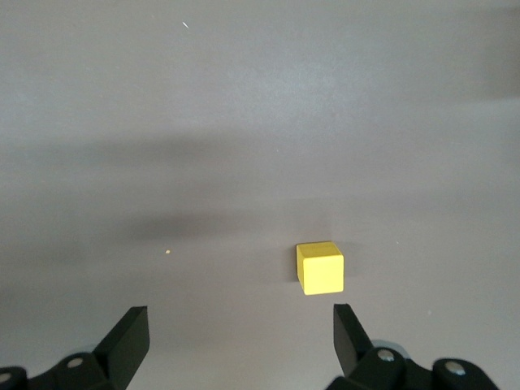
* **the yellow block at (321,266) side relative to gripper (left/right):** right
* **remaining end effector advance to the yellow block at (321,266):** 0.211 meters
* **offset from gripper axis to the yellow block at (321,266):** 0.084 meters right, then 0.050 meters down
